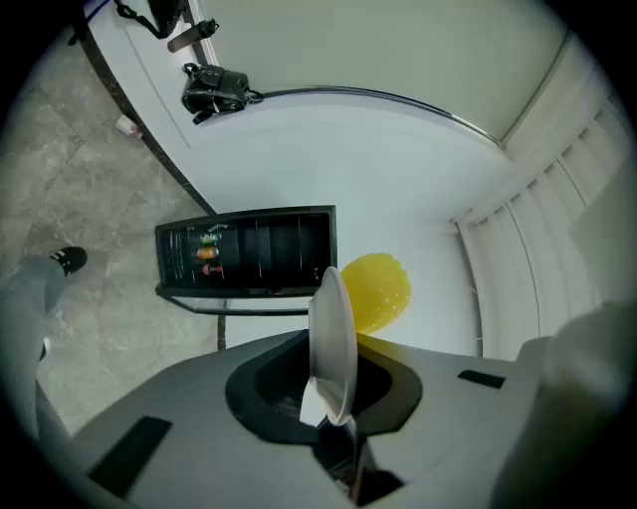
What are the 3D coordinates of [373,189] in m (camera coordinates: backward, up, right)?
(-1.092, 0.517, 0.417)

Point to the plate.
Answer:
(333, 333)

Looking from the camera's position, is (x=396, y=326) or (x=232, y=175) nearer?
(x=232, y=175)

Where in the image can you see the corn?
(378, 291)

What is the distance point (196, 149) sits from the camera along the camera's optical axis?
0.621 meters

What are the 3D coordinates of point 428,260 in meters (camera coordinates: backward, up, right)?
(-1.466, -0.070, 1.200)

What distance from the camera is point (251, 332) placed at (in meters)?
1.142

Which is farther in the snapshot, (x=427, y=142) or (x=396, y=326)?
(x=396, y=326)

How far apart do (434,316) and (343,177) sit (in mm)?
1612

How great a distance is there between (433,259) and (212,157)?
2184 mm

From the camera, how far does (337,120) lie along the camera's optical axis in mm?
621

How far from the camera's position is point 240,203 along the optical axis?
109.5cm

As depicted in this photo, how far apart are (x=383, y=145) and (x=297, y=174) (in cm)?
57.8

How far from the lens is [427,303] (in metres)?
1.331

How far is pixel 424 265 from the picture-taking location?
1.449 m

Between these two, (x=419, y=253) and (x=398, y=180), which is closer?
(x=398, y=180)

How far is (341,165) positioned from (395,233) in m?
1.000

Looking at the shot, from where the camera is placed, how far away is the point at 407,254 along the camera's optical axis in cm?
147.4

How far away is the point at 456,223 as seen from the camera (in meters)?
1.614
